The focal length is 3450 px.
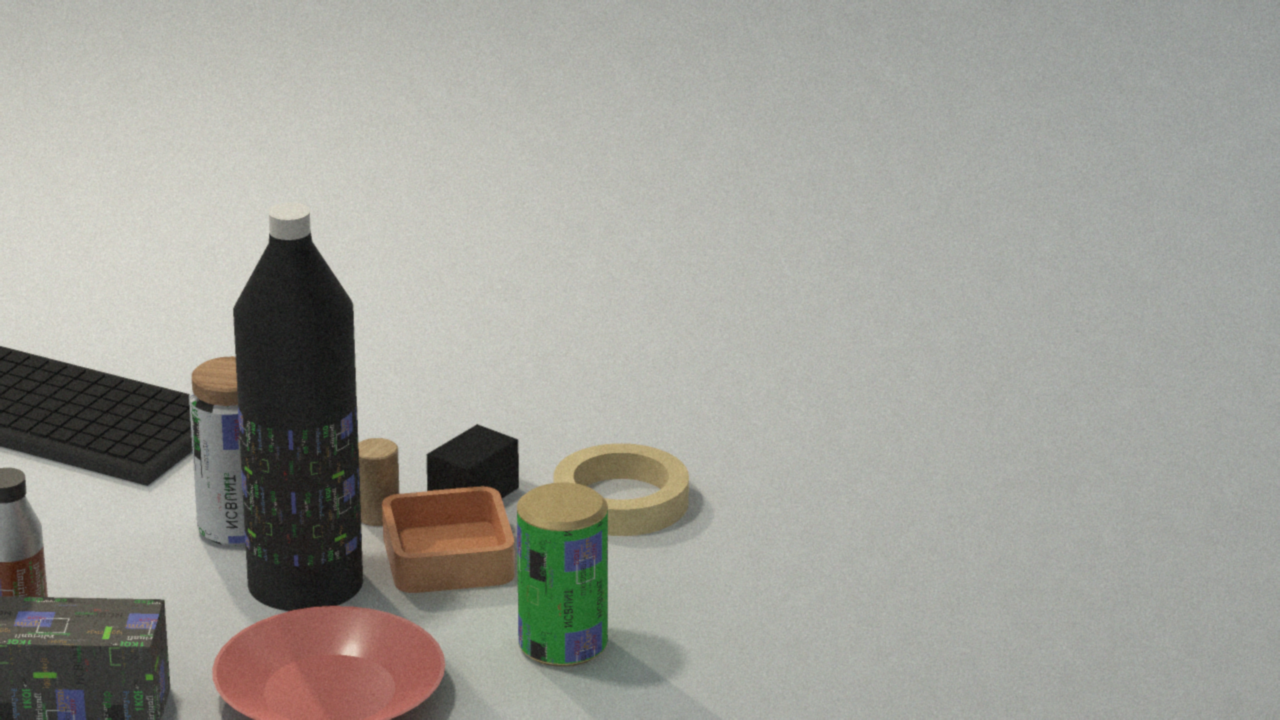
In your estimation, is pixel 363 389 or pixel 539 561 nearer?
pixel 539 561

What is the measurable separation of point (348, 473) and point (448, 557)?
10.7cm

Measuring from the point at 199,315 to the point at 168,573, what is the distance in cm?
44.2

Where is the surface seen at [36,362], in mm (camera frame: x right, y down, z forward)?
(-509, 2, 2914)

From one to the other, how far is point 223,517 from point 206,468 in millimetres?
42

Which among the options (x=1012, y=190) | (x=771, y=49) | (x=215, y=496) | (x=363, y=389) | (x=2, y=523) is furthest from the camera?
(x=771, y=49)

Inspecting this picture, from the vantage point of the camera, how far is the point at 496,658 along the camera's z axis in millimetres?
2536

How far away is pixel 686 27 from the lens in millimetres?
3643

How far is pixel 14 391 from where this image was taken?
2.867 meters

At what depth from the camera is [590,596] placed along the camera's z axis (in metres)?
2.502

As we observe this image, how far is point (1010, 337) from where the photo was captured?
3004 mm

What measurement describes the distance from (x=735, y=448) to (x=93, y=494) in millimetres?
520

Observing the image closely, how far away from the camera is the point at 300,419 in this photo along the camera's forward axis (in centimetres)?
251.7

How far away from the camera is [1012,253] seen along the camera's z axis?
315.5 centimetres

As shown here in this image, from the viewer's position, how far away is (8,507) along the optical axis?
8.144 ft

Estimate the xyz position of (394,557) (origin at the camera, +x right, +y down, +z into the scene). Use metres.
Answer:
(-0.186, 0.150, 2.614)

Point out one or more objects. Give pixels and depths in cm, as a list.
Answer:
- cylinder (377, 477): 268.5 cm
- tray (448, 539): 268.3 cm

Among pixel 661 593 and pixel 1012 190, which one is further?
pixel 1012 190
